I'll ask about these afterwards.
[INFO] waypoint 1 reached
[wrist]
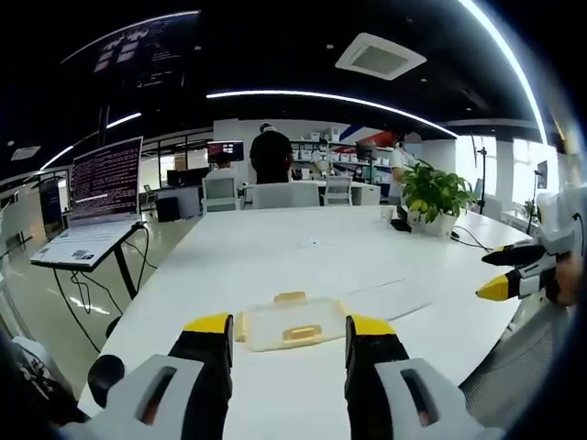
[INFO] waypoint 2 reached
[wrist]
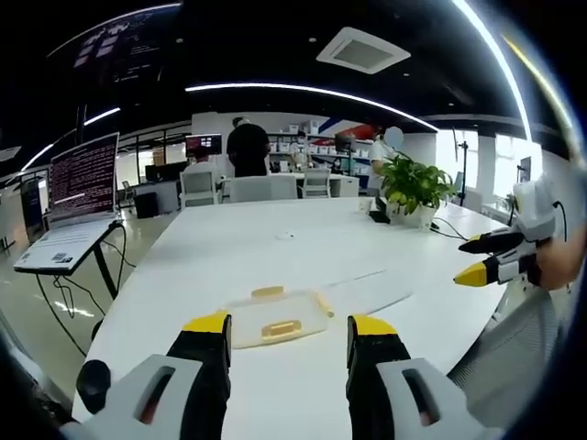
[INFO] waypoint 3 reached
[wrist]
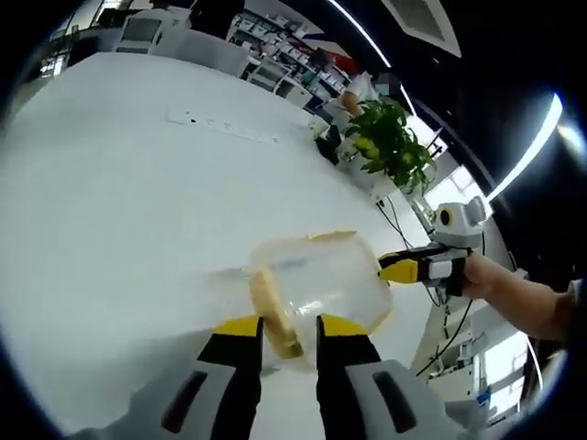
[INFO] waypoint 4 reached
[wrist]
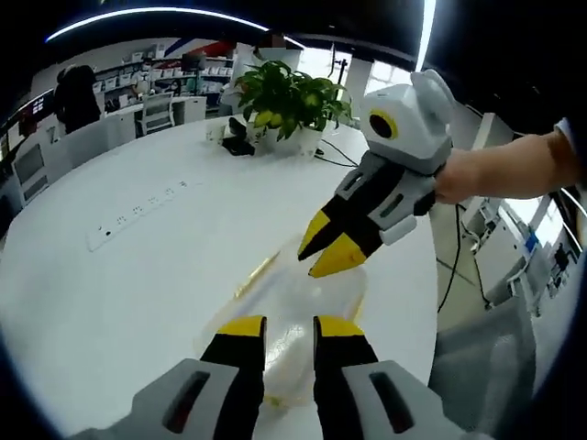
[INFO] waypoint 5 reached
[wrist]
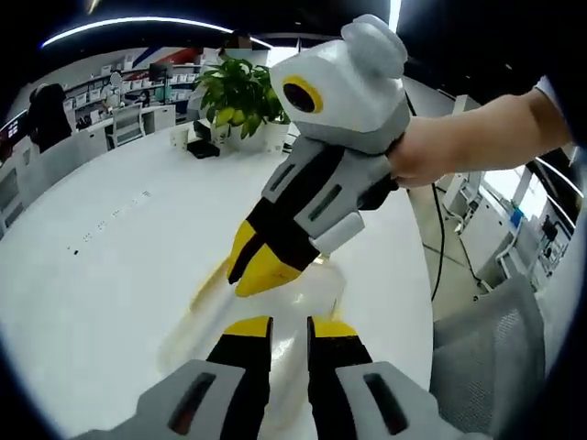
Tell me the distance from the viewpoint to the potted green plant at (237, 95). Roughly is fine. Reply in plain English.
From the lens, the potted green plant at (237, 95) is about 0.4 metres away.

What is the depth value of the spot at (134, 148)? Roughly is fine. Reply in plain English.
The spot at (134, 148) is at a depth of 0.6 metres.

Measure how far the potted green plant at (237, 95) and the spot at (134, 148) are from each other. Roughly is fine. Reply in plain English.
Between the potted green plant at (237, 95) and the spot at (134, 148), the distance is 0.5 metres.

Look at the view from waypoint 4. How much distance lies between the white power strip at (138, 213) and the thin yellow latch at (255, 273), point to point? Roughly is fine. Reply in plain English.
Straight-line distance, the white power strip at (138, 213) to the thin yellow latch at (255, 273): 0.3 metres.

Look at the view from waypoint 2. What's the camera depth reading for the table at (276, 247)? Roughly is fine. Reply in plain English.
The camera is separated from the table at (276, 247) by 0.6 metres.

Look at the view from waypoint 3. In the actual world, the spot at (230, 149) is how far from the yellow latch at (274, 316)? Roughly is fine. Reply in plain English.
The direct distance between the spot at (230, 149) and the yellow latch at (274, 316) works out to 0.3 metres.

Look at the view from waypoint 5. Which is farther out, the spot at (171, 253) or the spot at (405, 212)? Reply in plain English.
Comparing how far the spot at (171, 253) and the spot at (405, 212) are from the camera, the farther is the spot at (405, 212).

